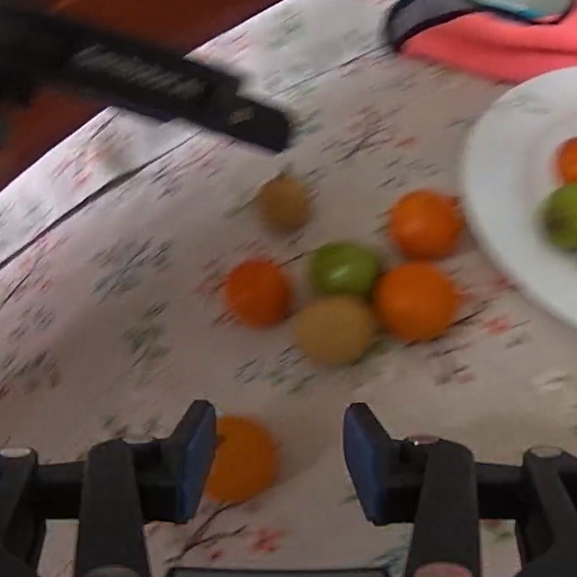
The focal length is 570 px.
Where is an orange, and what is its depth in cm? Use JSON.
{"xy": [416, 297], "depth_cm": 20.9}
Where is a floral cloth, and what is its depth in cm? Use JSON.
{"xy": [101, 328], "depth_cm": 27.5}
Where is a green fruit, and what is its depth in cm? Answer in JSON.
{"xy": [572, 212], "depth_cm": 20.7}
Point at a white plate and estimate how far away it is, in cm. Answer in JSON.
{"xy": [576, 287], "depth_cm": 20.2}
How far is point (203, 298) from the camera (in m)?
0.268
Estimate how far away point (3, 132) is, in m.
0.177
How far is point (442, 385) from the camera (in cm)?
20.4
